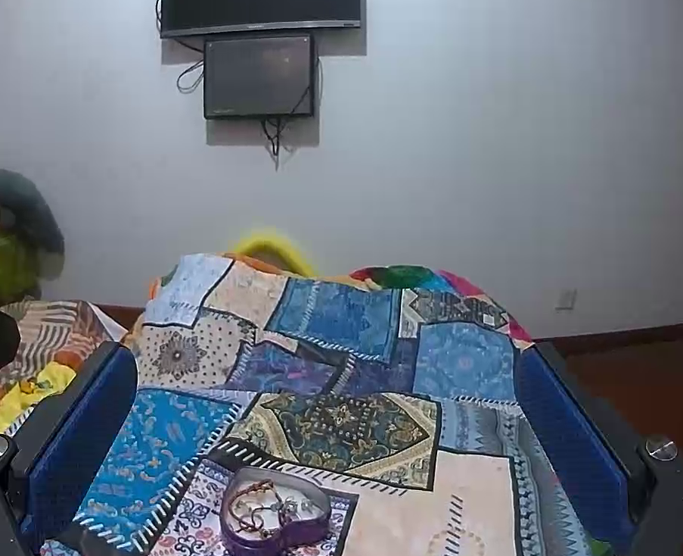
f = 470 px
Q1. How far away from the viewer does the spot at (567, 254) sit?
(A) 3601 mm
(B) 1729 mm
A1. B

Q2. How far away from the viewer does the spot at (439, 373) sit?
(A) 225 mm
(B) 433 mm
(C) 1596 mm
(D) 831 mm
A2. D

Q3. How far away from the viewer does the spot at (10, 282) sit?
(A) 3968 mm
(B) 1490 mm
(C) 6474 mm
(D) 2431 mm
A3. B

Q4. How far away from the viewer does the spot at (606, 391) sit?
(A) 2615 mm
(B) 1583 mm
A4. B

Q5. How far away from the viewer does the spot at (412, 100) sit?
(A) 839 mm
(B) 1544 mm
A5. B

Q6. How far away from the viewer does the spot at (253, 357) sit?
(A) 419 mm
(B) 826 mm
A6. B

